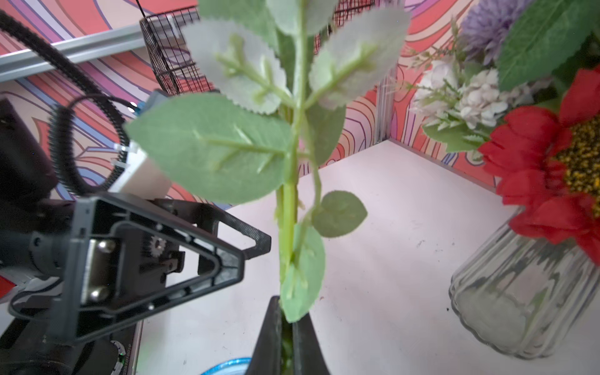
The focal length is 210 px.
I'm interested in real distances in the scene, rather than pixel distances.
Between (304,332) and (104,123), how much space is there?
537mm

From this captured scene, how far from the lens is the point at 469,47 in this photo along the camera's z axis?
161 millimetres

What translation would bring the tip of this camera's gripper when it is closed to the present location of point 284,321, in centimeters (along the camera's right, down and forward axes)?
(-0.3, -0.4, -1.8)

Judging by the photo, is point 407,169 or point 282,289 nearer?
point 282,289

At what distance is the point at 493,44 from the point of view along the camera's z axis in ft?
0.489

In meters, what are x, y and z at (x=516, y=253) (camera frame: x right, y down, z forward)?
(0.220, 0.060, 0.204)

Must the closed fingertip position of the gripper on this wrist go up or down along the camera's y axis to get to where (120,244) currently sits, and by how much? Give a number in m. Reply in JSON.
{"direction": "up", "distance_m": 0.023}

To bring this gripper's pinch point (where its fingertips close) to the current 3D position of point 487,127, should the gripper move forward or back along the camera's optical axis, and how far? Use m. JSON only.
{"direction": "forward", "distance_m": 0.064}

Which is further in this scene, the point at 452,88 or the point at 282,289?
the point at 452,88

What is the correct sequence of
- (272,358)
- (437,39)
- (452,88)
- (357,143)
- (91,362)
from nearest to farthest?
1. (272,358)
2. (452,88)
3. (91,362)
4. (437,39)
5. (357,143)

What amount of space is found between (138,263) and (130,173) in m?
0.066

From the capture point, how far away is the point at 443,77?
0.173 m

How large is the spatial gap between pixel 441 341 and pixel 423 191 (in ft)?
0.947

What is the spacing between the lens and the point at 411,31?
51.2 centimetres

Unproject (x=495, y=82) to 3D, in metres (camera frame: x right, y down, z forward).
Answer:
(0.143, -0.068, 0.146)

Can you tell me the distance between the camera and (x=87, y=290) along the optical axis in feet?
0.323

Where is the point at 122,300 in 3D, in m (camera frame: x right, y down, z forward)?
(-0.086, 0.054, 0.107)

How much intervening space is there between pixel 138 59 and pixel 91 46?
65 millimetres

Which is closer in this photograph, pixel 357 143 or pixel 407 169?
pixel 407 169

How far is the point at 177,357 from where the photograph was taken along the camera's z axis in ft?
1.026

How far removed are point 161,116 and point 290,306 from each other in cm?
7.3

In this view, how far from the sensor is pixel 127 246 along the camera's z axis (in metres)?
0.111

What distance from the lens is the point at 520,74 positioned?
9.9cm

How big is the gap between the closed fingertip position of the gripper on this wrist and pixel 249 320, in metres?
0.287

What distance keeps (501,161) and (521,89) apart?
5.1 cm

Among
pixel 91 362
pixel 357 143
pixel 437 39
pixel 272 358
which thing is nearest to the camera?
pixel 272 358

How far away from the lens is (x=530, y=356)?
239 mm
